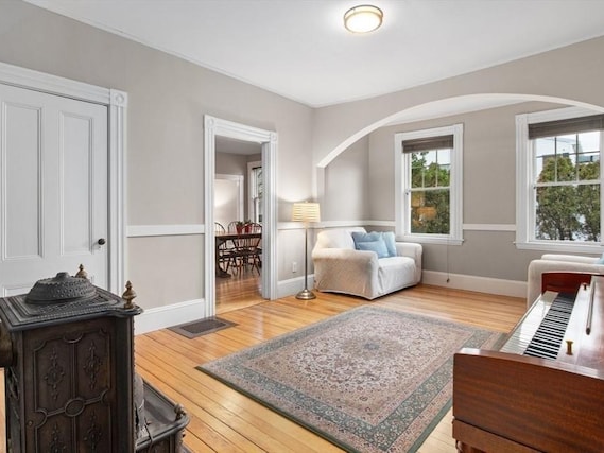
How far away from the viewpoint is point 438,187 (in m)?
5.54

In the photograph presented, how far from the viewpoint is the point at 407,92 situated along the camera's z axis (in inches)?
169

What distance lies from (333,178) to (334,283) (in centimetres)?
172

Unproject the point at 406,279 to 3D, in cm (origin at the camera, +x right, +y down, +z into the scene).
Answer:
(151, 77, 513)

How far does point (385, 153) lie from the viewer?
610 centimetres

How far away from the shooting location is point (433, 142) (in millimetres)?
5523

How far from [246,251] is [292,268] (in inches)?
78.9

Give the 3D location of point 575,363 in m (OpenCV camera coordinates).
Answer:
(0.80, 0.40, 1.02)

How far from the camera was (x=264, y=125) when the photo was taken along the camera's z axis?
447 centimetres

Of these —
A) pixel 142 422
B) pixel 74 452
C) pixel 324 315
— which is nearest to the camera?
pixel 74 452

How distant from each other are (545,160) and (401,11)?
320cm

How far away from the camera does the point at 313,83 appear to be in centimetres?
428

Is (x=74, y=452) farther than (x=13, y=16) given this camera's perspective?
No

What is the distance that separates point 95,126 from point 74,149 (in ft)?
0.82

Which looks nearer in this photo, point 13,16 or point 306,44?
point 13,16

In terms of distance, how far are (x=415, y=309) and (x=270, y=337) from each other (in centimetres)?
186

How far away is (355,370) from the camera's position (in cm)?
251

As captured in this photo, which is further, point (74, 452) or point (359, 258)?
point (359, 258)

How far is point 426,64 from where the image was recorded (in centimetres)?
364

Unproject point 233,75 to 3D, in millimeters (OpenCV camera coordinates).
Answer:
(-771, -1692, 4045)

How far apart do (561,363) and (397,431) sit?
3.85 feet

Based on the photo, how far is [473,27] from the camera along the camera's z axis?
2.92 metres

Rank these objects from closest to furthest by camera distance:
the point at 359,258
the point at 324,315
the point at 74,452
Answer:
1. the point at 74,452
2. the point at 324,315
3. the point at 359,258
